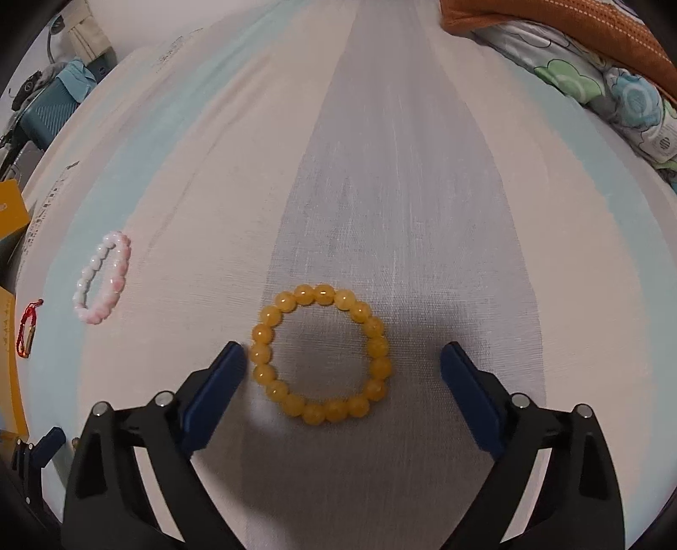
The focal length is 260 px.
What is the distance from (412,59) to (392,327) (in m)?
0.35

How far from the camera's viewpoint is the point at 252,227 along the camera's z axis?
144 mm

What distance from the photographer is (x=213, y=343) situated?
116 mm

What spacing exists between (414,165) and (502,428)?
159 millimetres

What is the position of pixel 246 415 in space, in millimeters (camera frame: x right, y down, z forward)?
(-46, 65, 102)

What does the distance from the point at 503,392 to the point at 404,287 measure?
70 mm

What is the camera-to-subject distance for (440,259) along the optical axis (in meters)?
0.13

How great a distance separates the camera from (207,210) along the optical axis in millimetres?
153

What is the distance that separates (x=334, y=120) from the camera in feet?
0.62

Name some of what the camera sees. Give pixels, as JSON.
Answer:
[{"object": "yellow bracelet", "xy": [321, 355]}]

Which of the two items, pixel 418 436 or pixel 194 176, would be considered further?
pixel 194 176

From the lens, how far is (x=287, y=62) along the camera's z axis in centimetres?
26.1

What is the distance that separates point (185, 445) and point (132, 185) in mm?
245

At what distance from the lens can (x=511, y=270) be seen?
0.415 ft

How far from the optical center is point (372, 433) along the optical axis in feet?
0.32

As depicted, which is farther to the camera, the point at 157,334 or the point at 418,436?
the point at 157,334

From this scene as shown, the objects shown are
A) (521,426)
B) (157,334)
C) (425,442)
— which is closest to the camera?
(521,426)

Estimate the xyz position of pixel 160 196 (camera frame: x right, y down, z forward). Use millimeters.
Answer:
(-149, -65, 165)
